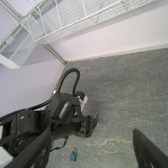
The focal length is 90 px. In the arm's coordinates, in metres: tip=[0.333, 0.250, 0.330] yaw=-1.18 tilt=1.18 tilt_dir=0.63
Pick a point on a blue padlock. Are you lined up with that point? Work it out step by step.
Blue padlock: at (73, 155)
Spot straight below the gripper: (139, 150)
Error right in the image ≈ -0.270 m
Error up in the image ≈ -0.010 m
Image right, in the arm's axes = (cos(yaw), sin(yaw)) = (cos(-1.18), sin(-1.18)) = (0.381, -0.925)
Image up, in the arm's axes = (-sin(yaw), cos(yaw)) = (0.925, 0.381)
Move = error right · image right + error up · image up = -0.270 · (0.381, -0.925) + (-0.010) · (0.925, 0.381) = (-0.112, 0.246) m
Goal = tip + move = (0.333, 0.250) + (-0.112, 0.246) = (0.221, 0.496) m
Length of the move = √((-0.112)² + 0.246²) = 0.270 m
Lined up (within 0.02 m)? 0.270 ≥ 0.02, so no
